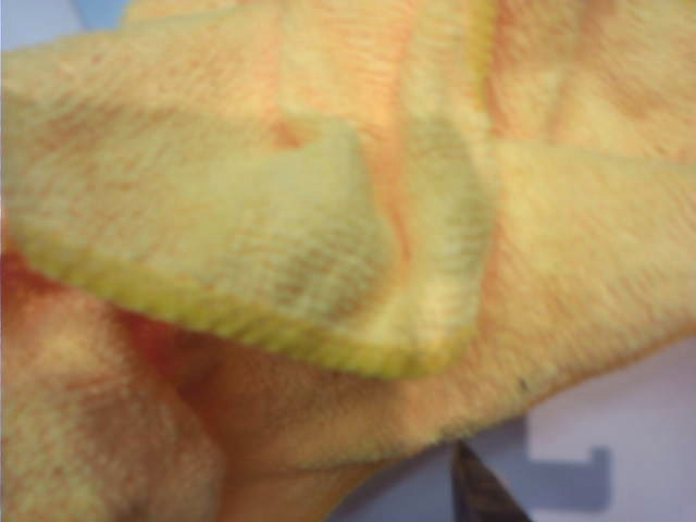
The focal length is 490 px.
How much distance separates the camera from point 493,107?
132 millimetres

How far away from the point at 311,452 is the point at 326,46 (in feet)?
0.327

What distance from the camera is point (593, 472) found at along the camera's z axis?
146mm

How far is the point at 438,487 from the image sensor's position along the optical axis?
0.497 ft

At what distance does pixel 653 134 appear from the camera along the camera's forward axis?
0.133 m

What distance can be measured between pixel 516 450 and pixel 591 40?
4.62 inches

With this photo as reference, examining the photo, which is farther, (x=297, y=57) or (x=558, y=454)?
(x=558, y=454)

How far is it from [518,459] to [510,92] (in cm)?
10.6

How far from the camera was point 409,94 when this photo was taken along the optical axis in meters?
0.122

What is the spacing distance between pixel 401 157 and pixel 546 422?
3.52 inches

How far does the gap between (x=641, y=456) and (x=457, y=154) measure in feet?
0.340

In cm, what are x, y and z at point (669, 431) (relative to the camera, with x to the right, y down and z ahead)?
(8.9, 4.8, 14.2)

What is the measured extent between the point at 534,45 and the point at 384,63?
0.041m

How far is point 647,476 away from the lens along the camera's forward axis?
14.4 centimetres

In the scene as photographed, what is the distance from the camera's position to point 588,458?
146 mm

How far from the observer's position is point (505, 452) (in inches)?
5.86

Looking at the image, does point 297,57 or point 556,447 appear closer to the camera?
point 297,57

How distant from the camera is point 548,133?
13.4 cm

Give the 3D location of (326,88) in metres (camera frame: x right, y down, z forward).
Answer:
(-0.008, -0.043, 0.122)

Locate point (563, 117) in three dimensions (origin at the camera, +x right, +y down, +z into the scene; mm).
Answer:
(56, -39, 134)
